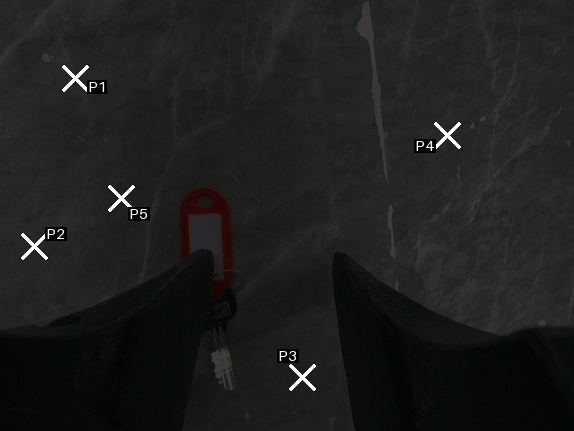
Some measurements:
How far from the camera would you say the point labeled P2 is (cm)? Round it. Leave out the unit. 14
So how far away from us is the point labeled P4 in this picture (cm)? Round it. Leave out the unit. 21
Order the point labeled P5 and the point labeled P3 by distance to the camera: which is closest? point labeled P5
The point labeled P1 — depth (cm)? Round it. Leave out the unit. 14
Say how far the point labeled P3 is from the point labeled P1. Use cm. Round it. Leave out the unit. 17
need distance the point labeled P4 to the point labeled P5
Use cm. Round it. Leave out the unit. 18
